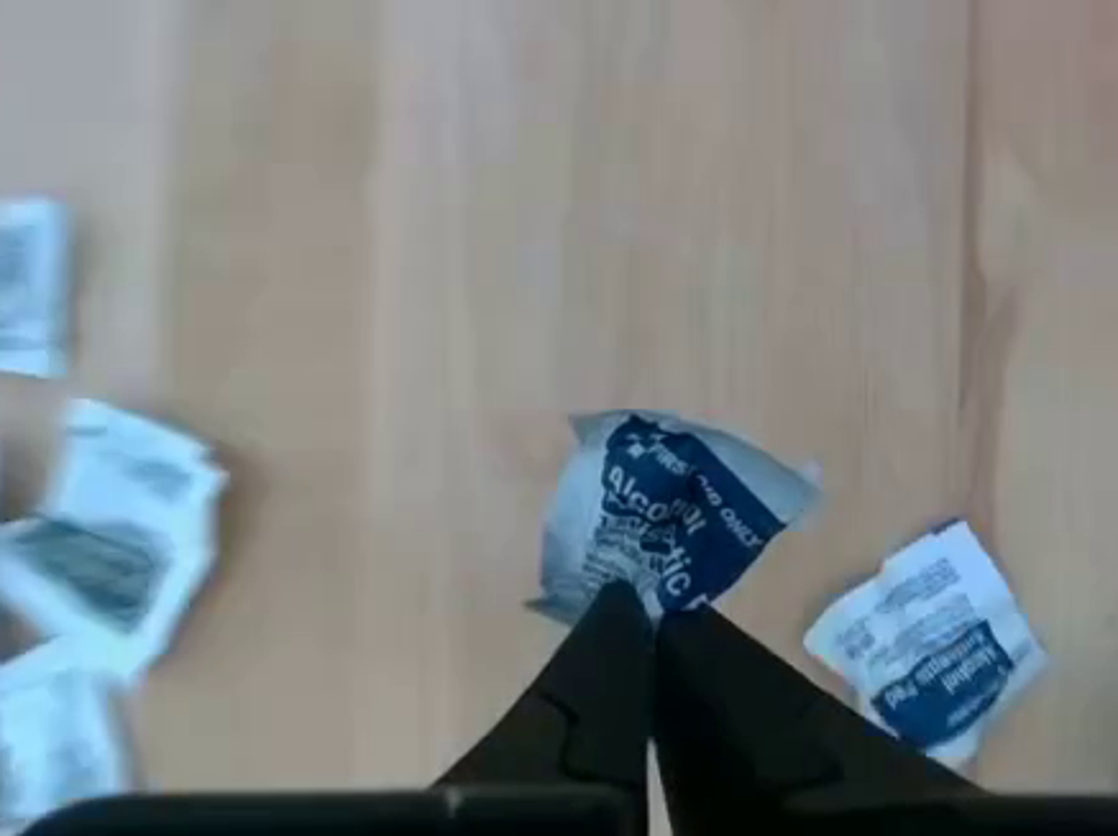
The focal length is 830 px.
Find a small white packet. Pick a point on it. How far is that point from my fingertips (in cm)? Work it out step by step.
Where the fingertips would meet: pixel (641, 613), depth ≈ 11.0 cm
Small white packet: pixel (924, 637), depth ≈ 19.1 cm
Forward = object depth - fingertip depth = 19.1 - 11.0 = 8.1 cm
Right of the fingertips ≈ 7.3 cm
Down from the fingertips ≈ 2.0 cm
Distance = sqrt(forward^2 + right^2 + down^2) = sqrt(8.1^2 + 7.3^2 + 2.0^2) = 11.1 cm
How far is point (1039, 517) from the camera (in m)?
0.194
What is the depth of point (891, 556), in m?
0.193
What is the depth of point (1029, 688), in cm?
19.3
